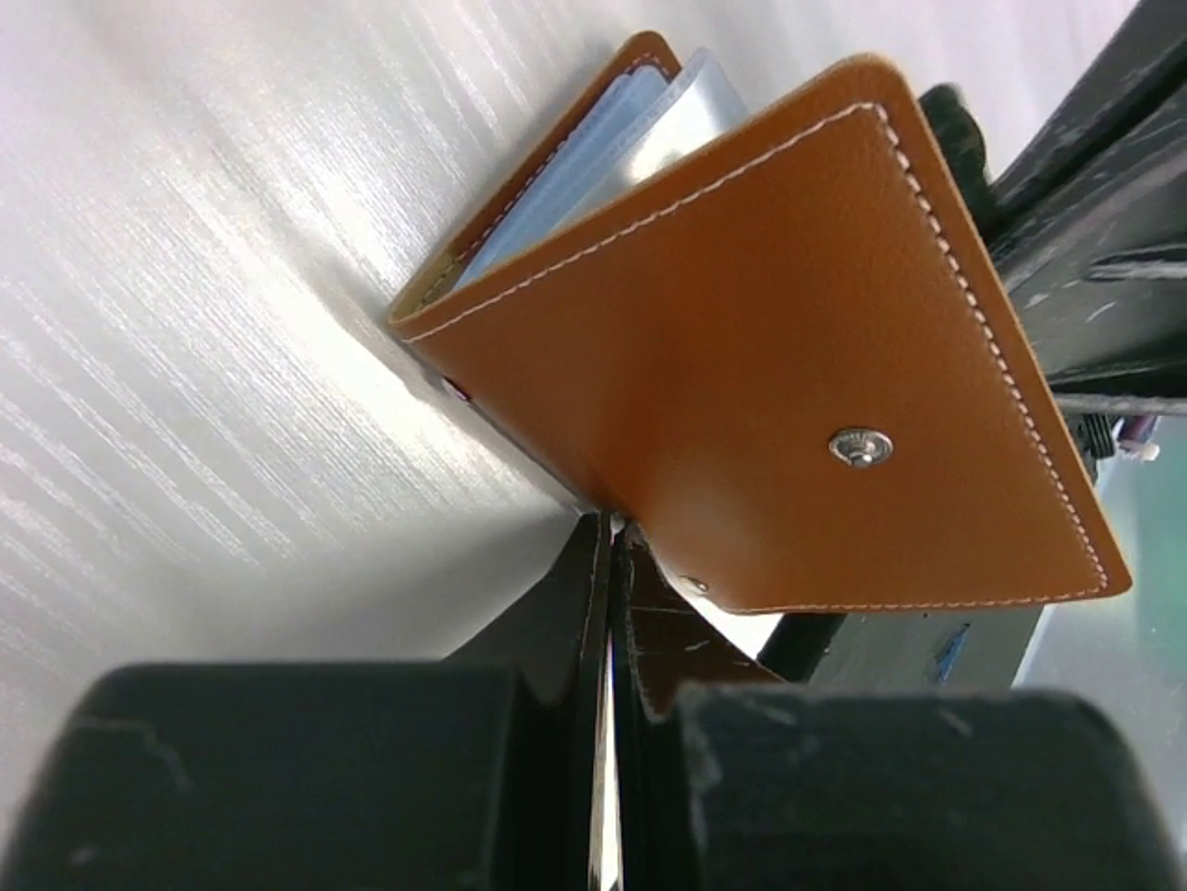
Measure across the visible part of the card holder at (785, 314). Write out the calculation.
Actual size: about 12.5 cm
Edge pixels: (559, 124), (1080, 597)
Size in pixels = sqrt((1080 - 559)^2 + (597 - 124)^2) = 704 px
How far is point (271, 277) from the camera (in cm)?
11.0
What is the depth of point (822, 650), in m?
0.21
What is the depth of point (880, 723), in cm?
3.2
